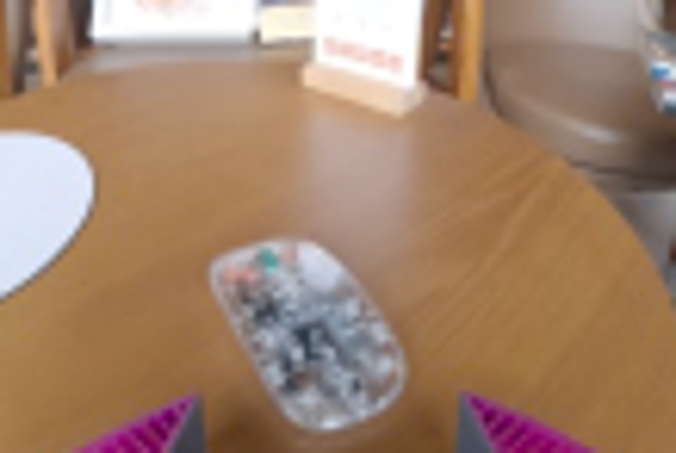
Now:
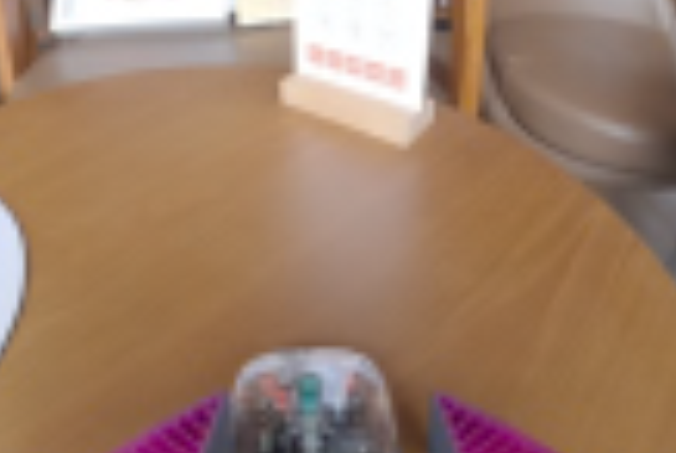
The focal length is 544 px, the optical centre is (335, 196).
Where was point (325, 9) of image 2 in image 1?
[338, 8]
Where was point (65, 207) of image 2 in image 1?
[124, 149]
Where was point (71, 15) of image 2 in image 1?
[110, 25]
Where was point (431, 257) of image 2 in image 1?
[416, 185]
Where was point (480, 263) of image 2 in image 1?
[455, 190]
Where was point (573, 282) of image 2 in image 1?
[530, 206]
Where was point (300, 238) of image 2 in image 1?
[315, 170]
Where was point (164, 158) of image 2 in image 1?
[206, 118]
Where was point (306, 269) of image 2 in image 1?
[320, 189]
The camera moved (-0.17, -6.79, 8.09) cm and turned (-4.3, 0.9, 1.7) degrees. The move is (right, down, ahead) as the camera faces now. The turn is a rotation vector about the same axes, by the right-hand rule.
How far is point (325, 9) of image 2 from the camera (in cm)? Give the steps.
Same point in image 1: (338, 8)
Lens distortion: too large to triangulate
Estimated depth ≈ 36.0 cm
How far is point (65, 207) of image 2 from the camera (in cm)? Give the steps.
Same point in image 1: (124, 149)
Lens distortion: too large to triangulate
Estimated depth ≈ 30.7 cm
